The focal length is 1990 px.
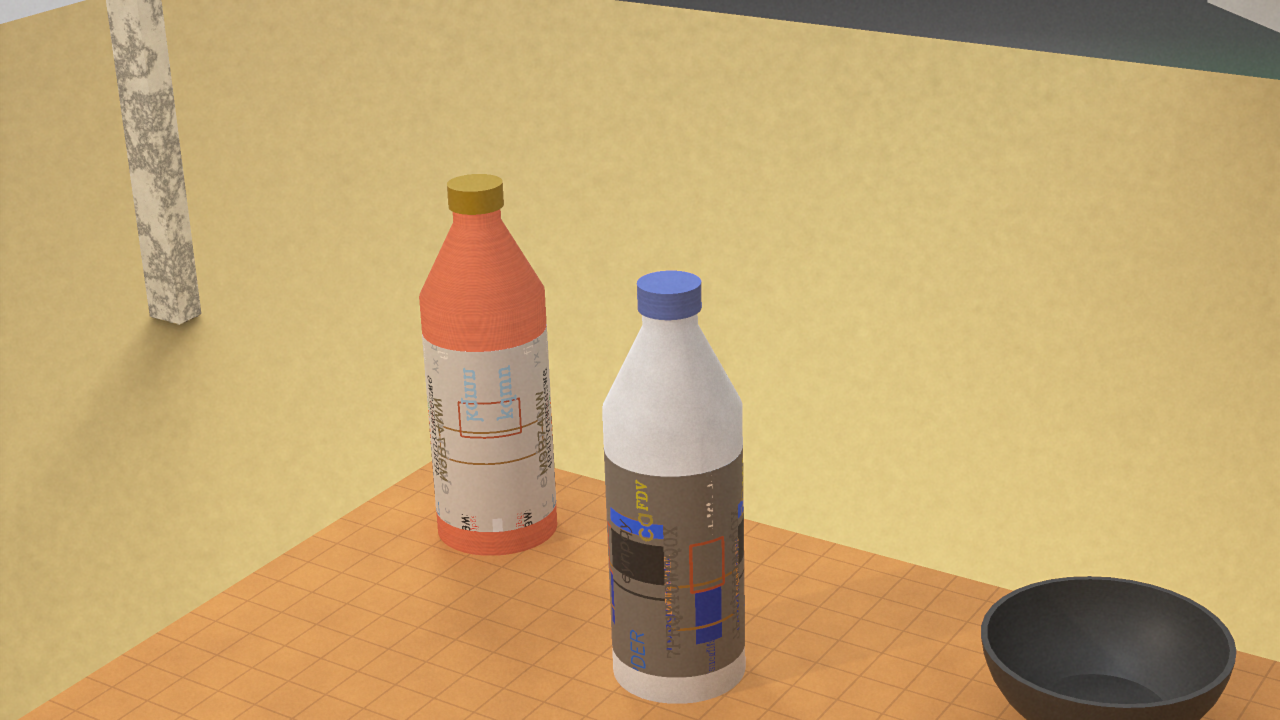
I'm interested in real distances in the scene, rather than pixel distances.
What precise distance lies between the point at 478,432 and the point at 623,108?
4.01 metres

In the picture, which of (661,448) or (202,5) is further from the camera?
(202,5)

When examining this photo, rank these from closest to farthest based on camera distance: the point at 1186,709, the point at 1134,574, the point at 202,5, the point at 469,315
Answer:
the point at 1186,709, the point at 469,315, the point at 1134,574, the point at 202,5

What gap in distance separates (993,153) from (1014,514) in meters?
1.78

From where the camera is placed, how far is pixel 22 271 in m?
4.09

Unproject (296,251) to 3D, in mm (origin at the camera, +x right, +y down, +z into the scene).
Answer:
(-715, -226, 4145)

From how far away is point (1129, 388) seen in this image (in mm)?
3392

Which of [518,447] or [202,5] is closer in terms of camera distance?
[518,447]

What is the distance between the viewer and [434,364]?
1.08 metres

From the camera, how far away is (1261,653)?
8.583 ft

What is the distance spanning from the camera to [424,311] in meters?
1.08

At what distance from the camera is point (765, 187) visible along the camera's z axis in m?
4.43

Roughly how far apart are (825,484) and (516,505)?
2.02m

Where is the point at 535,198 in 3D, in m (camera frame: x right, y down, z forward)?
(-0.232, -0.358, 4.412)

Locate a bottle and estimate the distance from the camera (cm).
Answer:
[674, 505], 93.2 cm

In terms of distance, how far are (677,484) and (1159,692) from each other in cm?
25.7

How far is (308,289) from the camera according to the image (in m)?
3.94

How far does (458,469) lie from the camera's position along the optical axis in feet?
3.62
